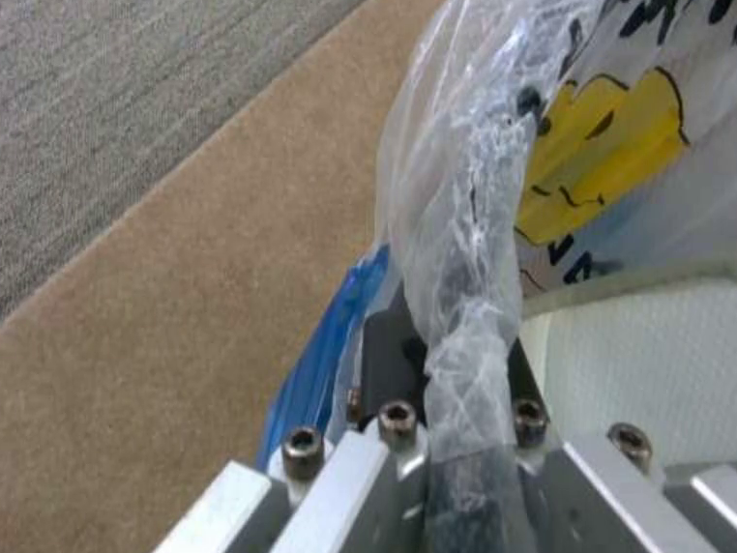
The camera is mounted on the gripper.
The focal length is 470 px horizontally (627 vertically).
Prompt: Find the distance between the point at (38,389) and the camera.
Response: 417 mm

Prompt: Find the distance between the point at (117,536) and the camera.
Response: 382 mm

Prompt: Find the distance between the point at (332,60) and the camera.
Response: 692 mm

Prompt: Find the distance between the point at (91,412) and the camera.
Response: 418 mm

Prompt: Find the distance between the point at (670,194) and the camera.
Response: 182 mm

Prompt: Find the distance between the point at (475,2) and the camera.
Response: 126 mm

